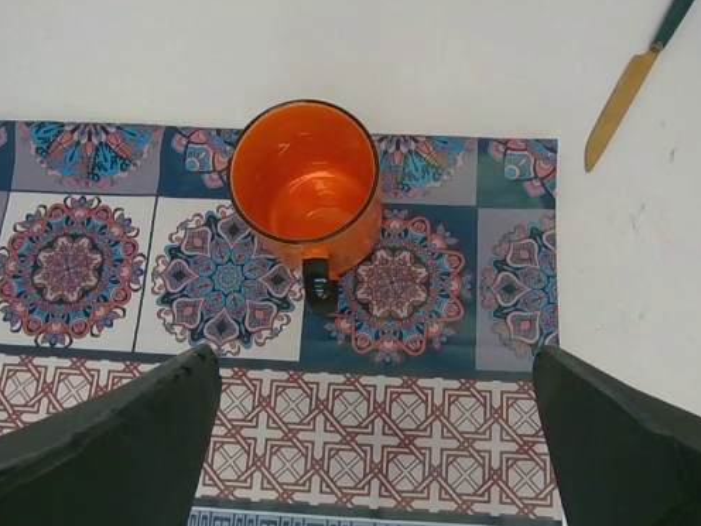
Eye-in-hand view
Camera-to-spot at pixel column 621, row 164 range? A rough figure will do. 0.39 m
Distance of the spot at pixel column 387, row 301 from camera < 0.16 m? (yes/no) no
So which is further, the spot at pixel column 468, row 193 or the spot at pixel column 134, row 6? the spot at pixel column 134, row 6
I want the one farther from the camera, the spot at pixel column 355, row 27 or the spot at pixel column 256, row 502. the spot at pixel column 355, row 27
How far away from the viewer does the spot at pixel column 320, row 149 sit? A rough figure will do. 0.37 m
